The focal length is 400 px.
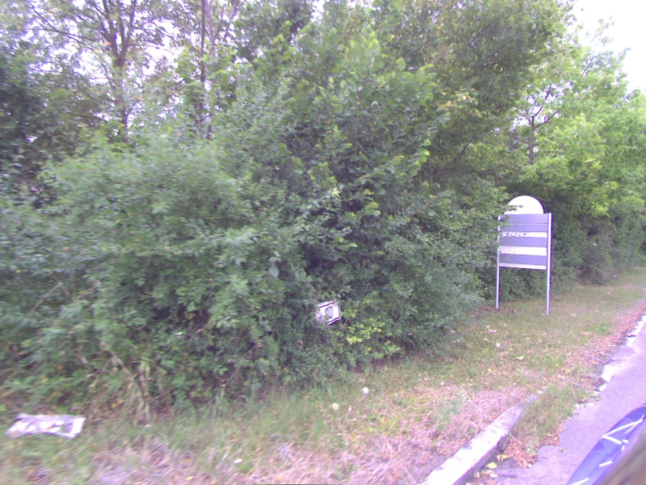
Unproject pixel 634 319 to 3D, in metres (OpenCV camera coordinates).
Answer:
(6.28, 1.49, 8.62)

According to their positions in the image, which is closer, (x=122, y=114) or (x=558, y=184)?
(x=122, y=114)

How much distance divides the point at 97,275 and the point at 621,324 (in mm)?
8751

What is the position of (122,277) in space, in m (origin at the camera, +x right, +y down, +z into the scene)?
(-1.45, 0.24, 2.80)

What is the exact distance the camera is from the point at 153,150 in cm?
253

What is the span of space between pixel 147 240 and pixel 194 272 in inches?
16.0

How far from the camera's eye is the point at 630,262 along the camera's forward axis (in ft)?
77.6

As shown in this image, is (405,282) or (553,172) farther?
(553,172)

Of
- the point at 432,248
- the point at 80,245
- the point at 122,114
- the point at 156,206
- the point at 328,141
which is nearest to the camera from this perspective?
the point at 156,206

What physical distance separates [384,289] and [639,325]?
6.18m

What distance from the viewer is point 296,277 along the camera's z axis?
4074mm

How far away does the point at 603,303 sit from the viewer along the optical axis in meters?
10.8

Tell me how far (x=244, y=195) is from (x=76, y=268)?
1.60 meters

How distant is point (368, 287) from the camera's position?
4.77 m

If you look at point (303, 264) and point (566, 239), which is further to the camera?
point (566, 239)

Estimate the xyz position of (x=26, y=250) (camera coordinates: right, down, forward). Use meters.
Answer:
(-2.58, 0.07, 3.31)

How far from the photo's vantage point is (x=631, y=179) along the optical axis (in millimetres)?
12713

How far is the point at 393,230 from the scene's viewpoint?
4645mm

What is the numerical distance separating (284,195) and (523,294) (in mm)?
9923

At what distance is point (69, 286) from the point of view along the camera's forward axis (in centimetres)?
324

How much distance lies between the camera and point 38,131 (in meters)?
4.95

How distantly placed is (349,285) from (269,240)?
58.9 inches

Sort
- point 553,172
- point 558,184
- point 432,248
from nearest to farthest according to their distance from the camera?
point 432,248, point 553,172, point 558,184
